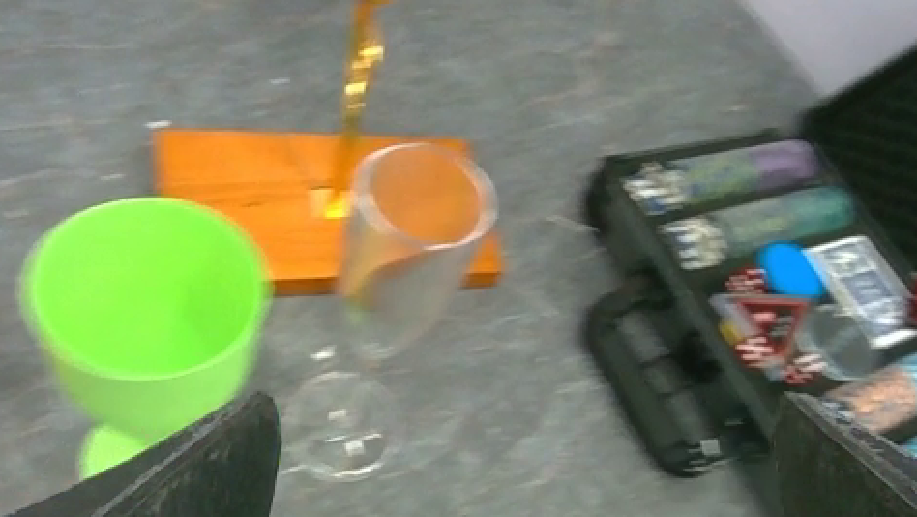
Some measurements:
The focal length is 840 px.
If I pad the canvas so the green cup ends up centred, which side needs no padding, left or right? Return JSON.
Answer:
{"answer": "right"}
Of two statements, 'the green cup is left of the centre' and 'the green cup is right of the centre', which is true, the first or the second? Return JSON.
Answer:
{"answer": "the first"}
